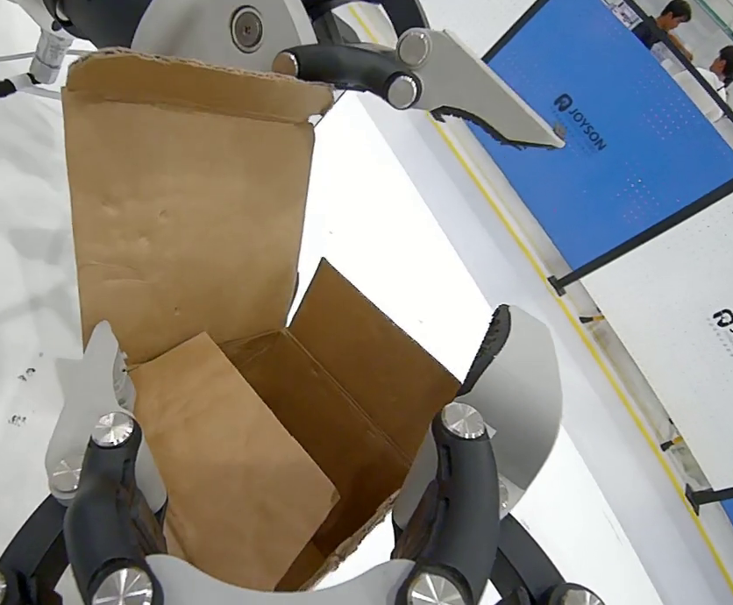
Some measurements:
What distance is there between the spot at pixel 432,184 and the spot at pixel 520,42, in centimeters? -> They're about 101.4 cm apart.
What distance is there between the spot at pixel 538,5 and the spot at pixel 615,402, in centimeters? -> They're about 211.5 cm apart.
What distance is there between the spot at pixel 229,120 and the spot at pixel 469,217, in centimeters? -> They're about 230.0 cm apart.
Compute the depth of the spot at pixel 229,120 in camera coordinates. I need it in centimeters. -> 12.0 cm or so.
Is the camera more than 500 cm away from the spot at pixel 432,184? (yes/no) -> no
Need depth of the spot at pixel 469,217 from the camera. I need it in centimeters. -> Approximately 232.2 cm.
